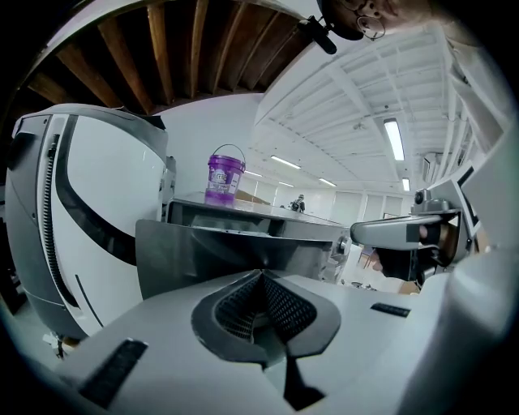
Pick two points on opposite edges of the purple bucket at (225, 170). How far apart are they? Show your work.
Physical size: about 12.7 cm
Opposite edges: (209, 173), (240, 175)
Size in the image = sqrt((240 - 209)^2 + (175 - 173)^2) = 31 px
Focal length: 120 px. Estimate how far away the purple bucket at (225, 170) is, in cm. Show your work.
Distance from the camera = focal length * physical size / size in the image = 120 * 12.7 / 31 = 49.2 cm
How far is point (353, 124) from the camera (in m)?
1.62
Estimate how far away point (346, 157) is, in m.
2.83
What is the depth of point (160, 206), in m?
0.46
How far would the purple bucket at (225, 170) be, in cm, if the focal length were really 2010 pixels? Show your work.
Distance from the camera = focal length * physical size / size in the image = 2010 * 12.7 / 31 = 823.5 cm
